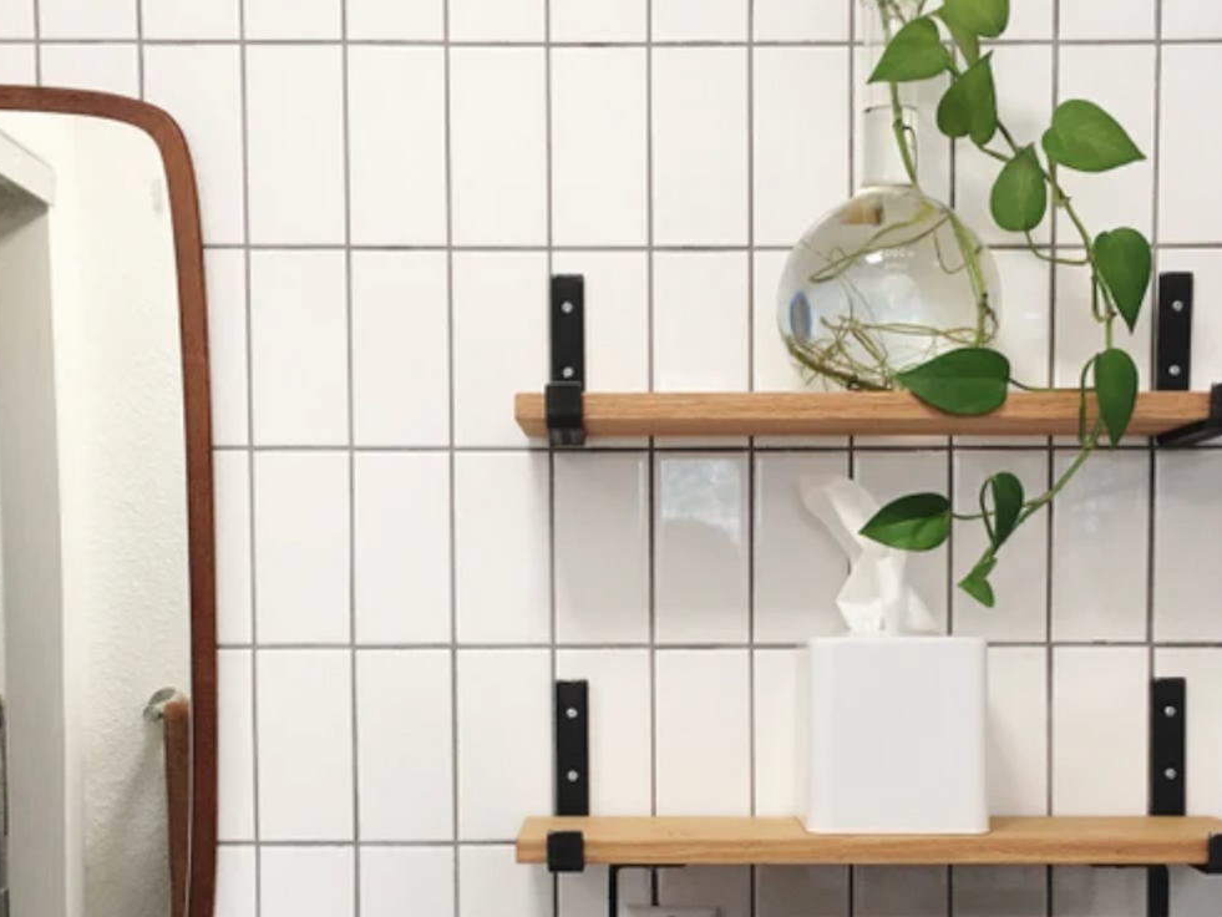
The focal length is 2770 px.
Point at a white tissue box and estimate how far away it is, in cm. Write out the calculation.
Location: (893, 735)
Opposite edges: (882, 638), (904, 832)
Span in the image = sqrt((904 - 882)^2 + (832 - 638)^2) = 195 px
Physical span: about 14.3 cm
Distance from the camera = focal length * physical span / span in the image = 2770 * 14.3 / 195 = 203.1 cm
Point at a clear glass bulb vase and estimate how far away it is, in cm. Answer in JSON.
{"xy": [886, 253], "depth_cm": 201.3}
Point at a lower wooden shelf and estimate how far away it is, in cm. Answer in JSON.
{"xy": [887, 850], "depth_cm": 199.4}
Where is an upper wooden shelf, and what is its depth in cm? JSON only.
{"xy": [862, 414], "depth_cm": 199.6}
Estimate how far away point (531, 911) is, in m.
2.156
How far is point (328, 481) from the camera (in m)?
2.135
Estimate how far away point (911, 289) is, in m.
2.016
